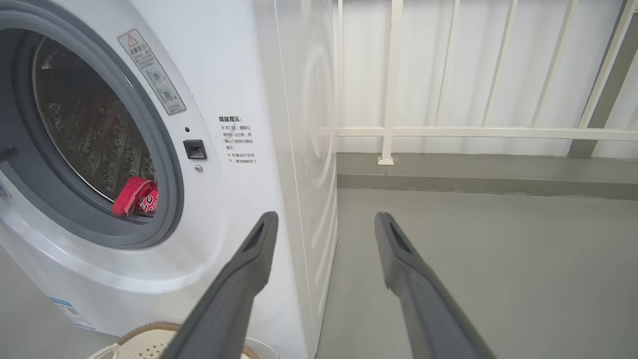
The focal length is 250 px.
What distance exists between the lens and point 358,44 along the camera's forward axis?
1077mm

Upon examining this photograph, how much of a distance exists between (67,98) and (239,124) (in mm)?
533

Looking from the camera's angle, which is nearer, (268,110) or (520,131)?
(268,110)

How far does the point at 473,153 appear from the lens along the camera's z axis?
1.25 meters

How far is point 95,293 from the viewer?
1.492ft

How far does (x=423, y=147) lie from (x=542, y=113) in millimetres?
493

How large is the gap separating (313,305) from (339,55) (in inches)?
41.19

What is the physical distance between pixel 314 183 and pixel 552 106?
1246 millimetres

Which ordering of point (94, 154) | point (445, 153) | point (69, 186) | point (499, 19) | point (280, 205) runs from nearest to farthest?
1. point (280, 205)
2. point (69, 186)
3. point (94, 154)
4. point (499, 19)
5. point (445, 153)

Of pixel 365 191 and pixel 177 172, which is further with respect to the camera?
pixel 365 191

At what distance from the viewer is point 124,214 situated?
1.418ft

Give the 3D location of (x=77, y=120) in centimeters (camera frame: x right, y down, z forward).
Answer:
(-54.8, -17.9, 53.8)

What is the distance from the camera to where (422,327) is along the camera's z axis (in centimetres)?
6.3

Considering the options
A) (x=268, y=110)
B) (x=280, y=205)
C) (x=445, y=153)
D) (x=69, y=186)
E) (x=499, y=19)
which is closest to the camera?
(x=268, y=110)

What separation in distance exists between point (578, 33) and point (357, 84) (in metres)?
0.88

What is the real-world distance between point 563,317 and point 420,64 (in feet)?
3.39

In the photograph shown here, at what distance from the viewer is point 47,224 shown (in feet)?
1.32

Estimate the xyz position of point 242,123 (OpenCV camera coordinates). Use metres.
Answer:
(-0.069, -0.070, 0.226)

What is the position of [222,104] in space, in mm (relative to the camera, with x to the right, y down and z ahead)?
(-86, -85, 220)

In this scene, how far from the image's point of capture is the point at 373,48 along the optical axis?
1069 millimetres

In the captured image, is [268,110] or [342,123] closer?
[268,110]

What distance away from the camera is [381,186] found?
1134mm

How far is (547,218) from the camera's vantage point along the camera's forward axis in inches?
34.27
